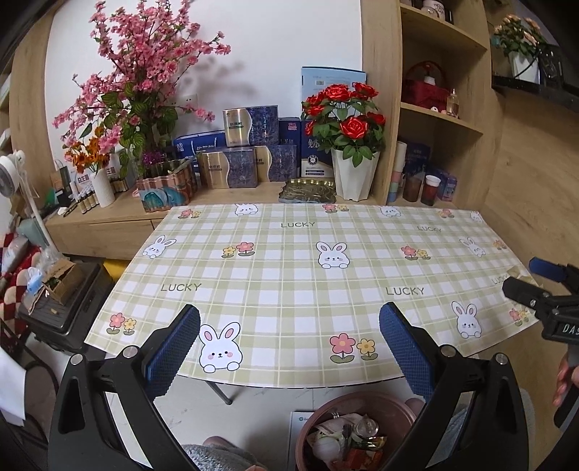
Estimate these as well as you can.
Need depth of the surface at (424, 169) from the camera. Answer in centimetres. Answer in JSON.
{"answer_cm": 92.6}
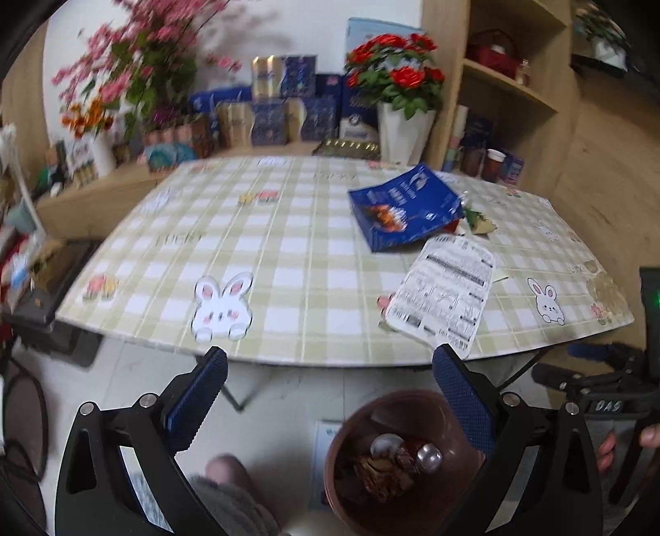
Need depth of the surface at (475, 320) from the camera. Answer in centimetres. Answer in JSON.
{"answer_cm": 26.0}
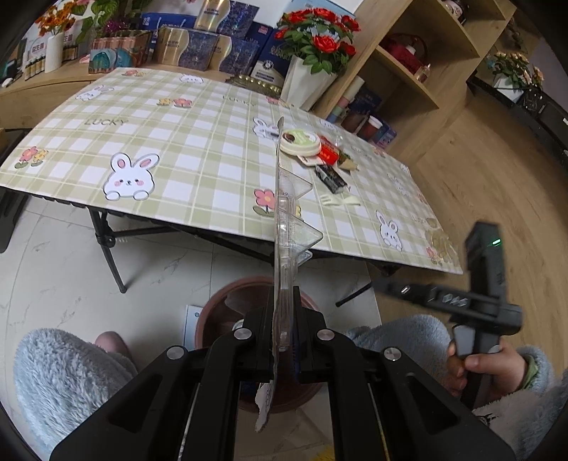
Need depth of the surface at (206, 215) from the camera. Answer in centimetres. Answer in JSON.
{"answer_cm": 25.1}
